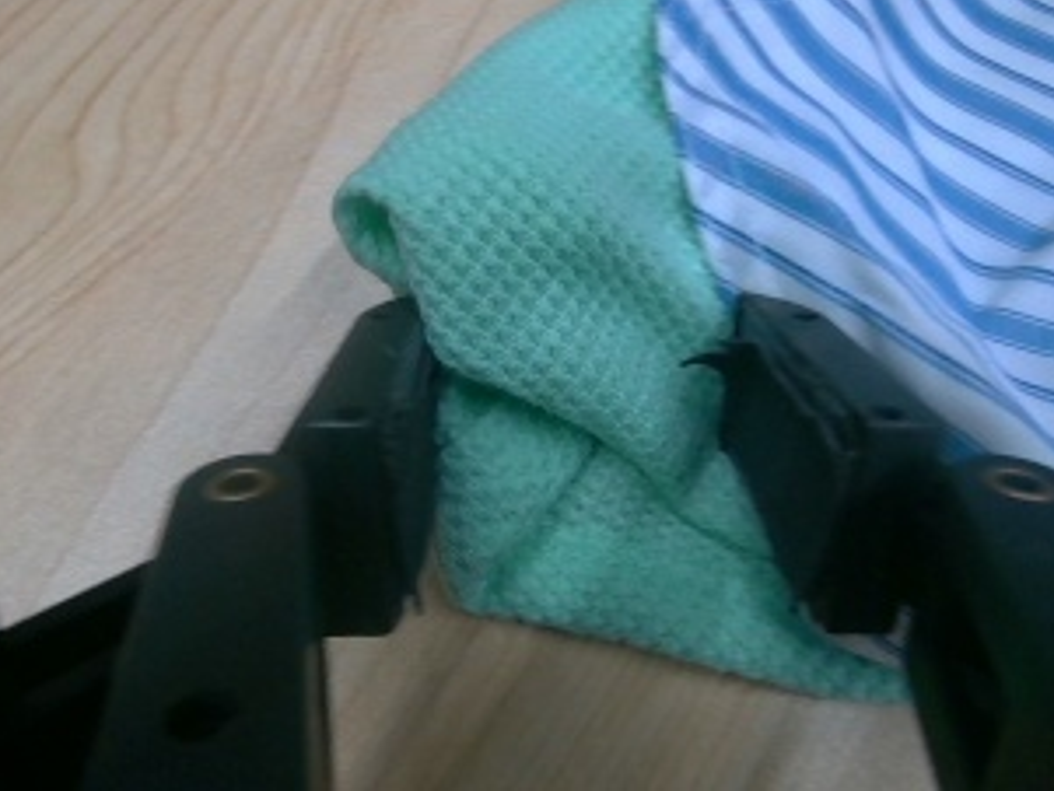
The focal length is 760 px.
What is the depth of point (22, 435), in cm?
10.6
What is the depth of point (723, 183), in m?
0.10
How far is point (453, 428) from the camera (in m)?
0.09
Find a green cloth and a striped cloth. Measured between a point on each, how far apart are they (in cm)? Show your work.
Green cloth: pixel (512, 208), depth ~ 9.0 cm
Striped cloth: pixel (978, 159), depth ~ 11.0 cm
Offset across the image ~ 6.8 cm
Depth offset = 11.0 - 9.0 = 2.0 cm
Straight-line distance = sqrt(offset across the image**2 + depth offset**2) = sqrt(6.8**2 + 2.0**2) = 7.1 cm
